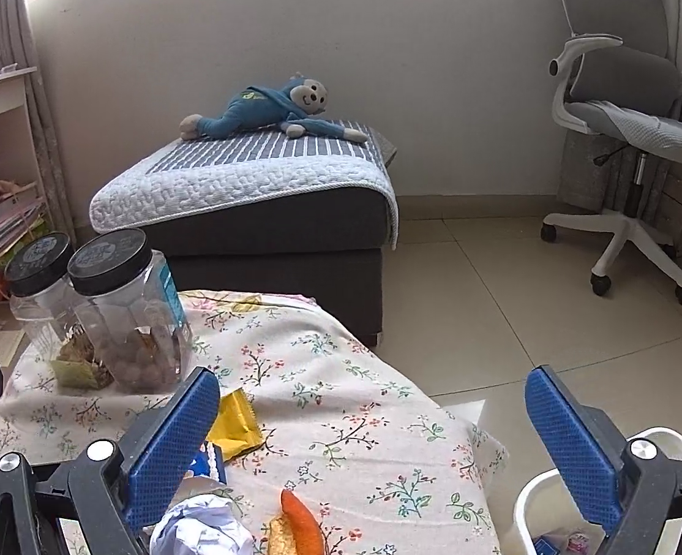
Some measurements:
- Let me know the depth of the point at (465, 354). Use a full sentence.
- The image puts the point at (465, 354) at a depth of 0.749 m.
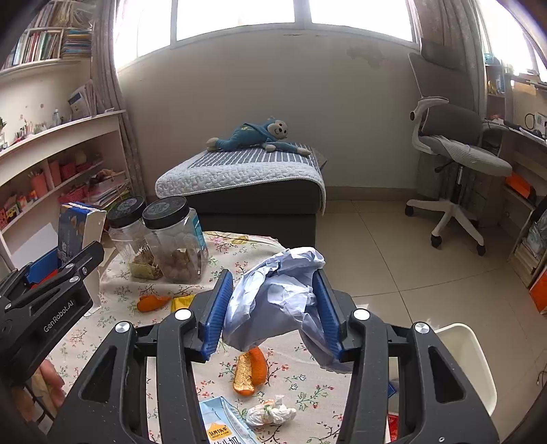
- Let me know the depth of the point at (215, 74). Use a full sentence.
- The image puts the point at (215, 74) at a depth of 0.929 m.
